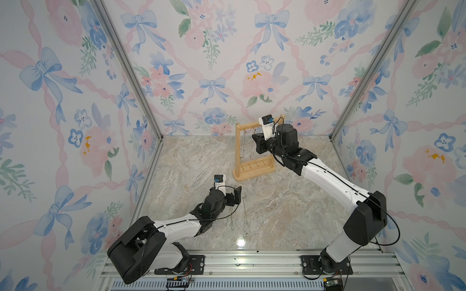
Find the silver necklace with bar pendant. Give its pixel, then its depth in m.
(244, 130), 0.779 m
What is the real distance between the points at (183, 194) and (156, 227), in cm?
49.5
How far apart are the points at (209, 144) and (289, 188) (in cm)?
56.5
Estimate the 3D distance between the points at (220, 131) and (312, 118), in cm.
60.6
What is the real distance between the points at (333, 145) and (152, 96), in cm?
120.7
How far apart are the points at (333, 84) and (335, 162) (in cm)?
45.2
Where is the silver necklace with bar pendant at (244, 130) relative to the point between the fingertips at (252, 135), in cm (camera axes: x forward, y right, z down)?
-2.0, -3.6, -1.9
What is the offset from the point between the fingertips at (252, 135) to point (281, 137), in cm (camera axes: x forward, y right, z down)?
-18.9, 7.8, 2.5
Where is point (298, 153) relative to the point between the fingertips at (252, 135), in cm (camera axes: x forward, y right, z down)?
-19.3, 13.4, 8.1
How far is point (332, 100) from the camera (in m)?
1.059
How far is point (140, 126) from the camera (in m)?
1.045
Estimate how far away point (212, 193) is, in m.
0.673
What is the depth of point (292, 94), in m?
1.031
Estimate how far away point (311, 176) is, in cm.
55.9
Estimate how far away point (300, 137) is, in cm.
124.0
